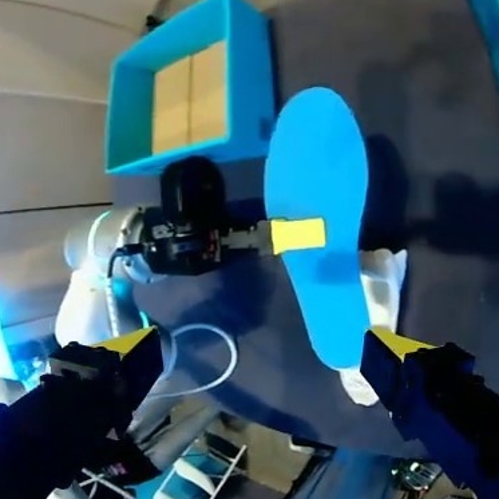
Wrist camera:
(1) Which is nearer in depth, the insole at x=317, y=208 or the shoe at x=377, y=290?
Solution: Looks like the insole.
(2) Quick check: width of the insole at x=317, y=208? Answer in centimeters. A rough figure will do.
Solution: I'd say 7 centimeters.
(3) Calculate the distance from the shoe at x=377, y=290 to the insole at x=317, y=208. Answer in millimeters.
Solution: I get 212 millimeters.
